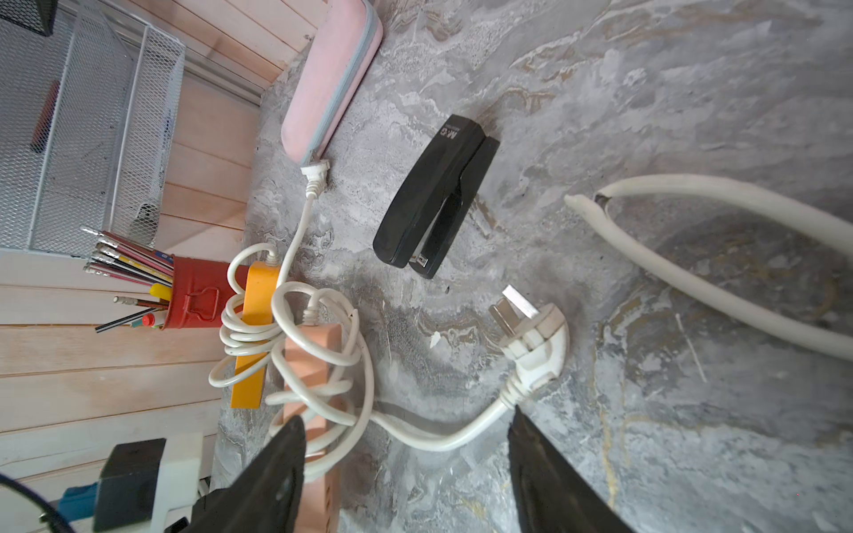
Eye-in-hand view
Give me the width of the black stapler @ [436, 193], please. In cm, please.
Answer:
Best guess: 4.6cm.
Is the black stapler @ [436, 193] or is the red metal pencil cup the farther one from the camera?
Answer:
Probably the red metal pencil cup.
